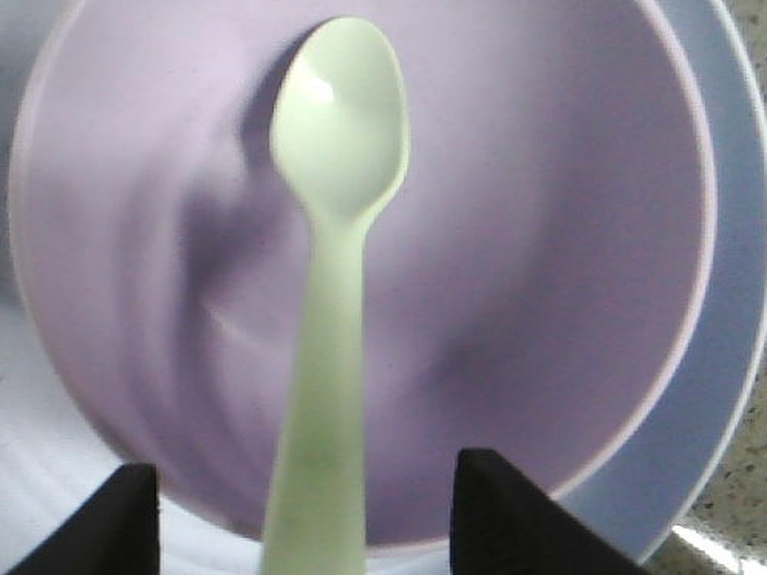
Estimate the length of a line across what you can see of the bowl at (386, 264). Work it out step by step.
True size ≈ 13.4 cm
Opposite edges: (16, 264), (709, 264)
Size in pixels = 709 − 16 = 693 px
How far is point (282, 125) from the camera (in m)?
0.169
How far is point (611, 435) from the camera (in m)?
0.158
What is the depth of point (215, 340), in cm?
17.4
